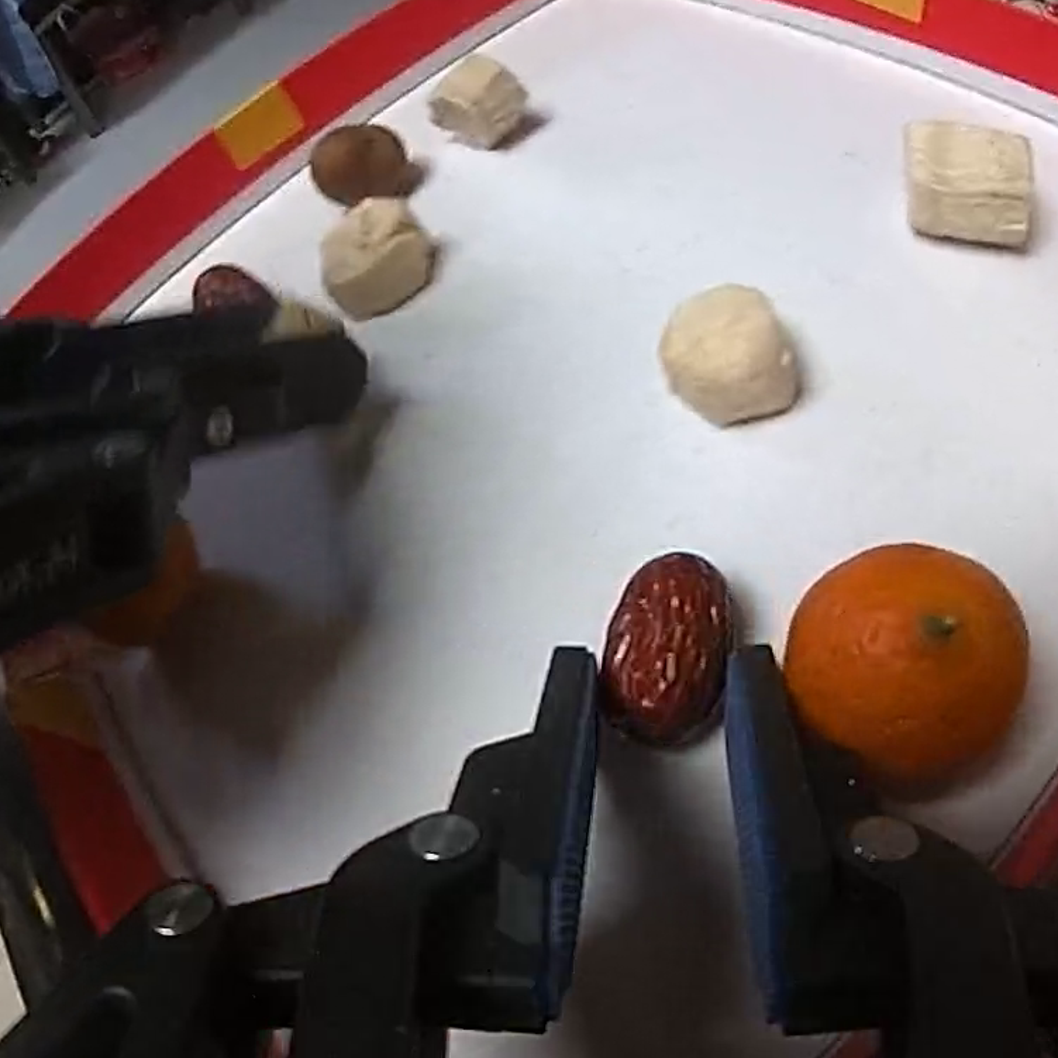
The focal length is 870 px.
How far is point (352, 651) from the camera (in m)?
0.147
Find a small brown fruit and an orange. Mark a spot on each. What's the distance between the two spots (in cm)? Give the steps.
Small brown fruit: pixel (668, 640), depth ≈ 12.0 cm
Orange: pixel (903, 652), depth ≈ 10.1 cm
Difference across the image ≈ 2.8 cm
Depth difference = 12.0 − 10.1 = 1.9 cm
Total distance = √(difference across the image² + depth difference²) = √(2.8² + 1.9²) = 3.4 cm
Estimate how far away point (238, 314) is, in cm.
16.2
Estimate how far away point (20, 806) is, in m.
0.150
